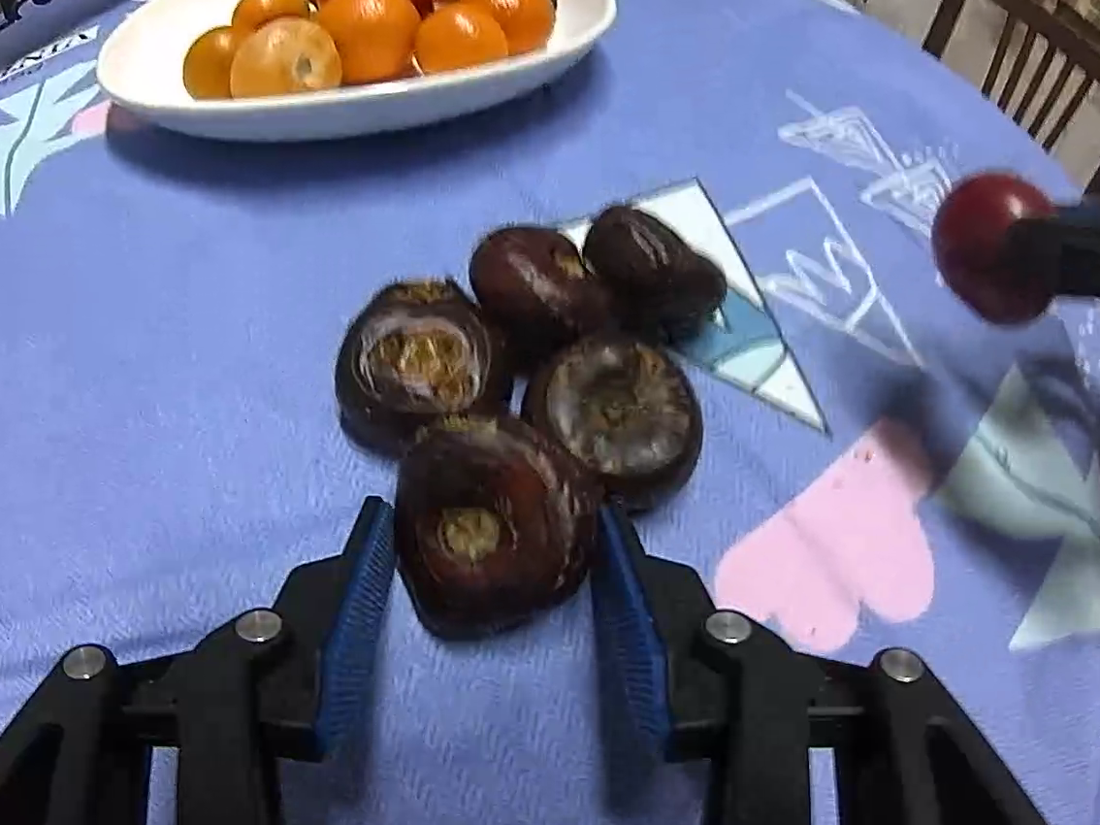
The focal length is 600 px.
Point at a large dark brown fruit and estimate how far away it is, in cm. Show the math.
Location: (492, 510)
Endpoints: (395, 527), (596, 527)
Apparent size = 596 - 395 = 201 px
Real size ≈ 3.8 cm
Depth = focal length * real size / apparent size = 600 * 3.8 / 201 = 11.3 cm
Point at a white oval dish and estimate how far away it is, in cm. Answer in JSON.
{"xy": [142, 54], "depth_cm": 23.1}
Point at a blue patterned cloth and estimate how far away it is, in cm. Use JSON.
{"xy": [34, 409], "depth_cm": 13.9}
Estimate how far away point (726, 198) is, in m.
0.21
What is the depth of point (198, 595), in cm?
11.5
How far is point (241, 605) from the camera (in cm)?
11.5
